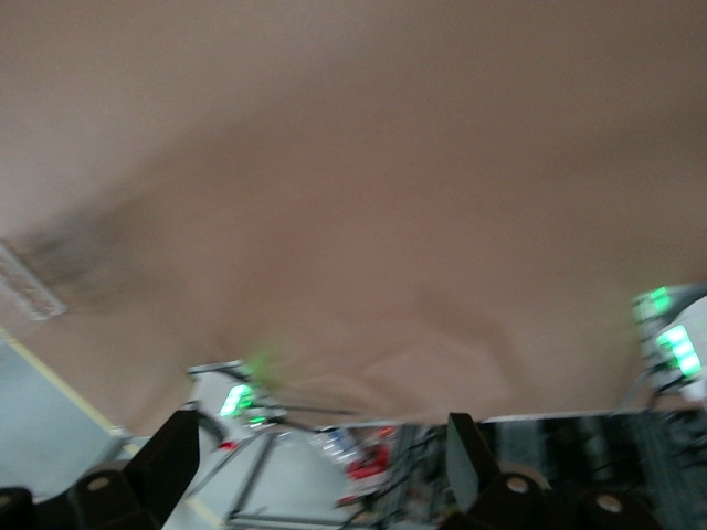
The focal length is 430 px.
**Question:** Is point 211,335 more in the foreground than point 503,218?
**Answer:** no

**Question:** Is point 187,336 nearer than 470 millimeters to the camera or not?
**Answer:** no

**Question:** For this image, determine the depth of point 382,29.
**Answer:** 529 millimeters

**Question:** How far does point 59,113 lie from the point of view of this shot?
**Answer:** 754 millimeters

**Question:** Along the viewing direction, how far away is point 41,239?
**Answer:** 985 millimeters

